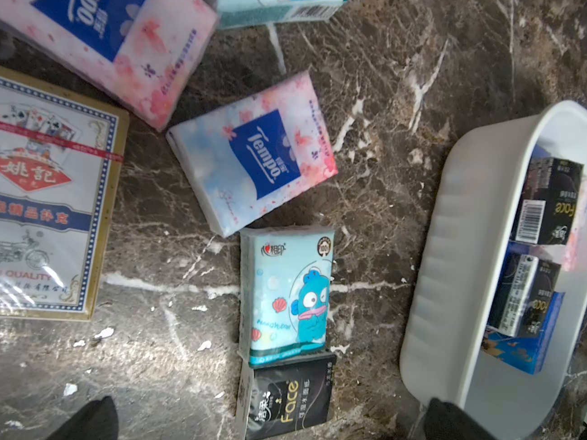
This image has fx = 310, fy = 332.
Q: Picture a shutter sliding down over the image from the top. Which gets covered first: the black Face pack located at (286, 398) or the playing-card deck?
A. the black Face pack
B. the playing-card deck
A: B
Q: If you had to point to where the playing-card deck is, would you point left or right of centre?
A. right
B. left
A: B
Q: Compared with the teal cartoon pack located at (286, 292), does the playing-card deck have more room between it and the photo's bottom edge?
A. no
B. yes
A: B
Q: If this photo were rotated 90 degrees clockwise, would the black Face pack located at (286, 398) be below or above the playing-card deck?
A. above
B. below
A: B
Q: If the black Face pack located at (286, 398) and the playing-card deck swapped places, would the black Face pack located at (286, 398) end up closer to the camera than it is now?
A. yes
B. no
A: A
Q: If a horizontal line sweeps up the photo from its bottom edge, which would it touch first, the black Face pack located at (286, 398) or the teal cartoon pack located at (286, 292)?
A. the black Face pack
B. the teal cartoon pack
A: A
